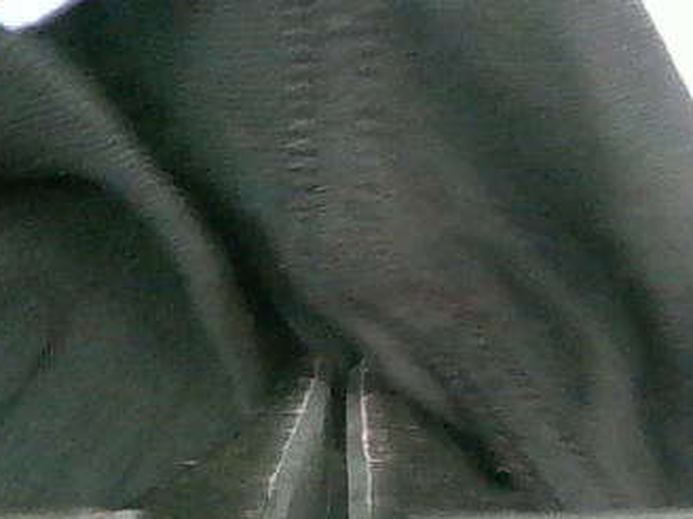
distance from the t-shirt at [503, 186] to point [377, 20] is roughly 3 cm
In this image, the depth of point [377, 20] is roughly 9 cm.
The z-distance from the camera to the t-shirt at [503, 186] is 10 cm.
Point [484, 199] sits 10 cm from the camera.
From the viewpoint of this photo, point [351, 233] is 10 cm away.
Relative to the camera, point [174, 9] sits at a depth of 9 cm.
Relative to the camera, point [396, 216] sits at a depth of 10 cm.
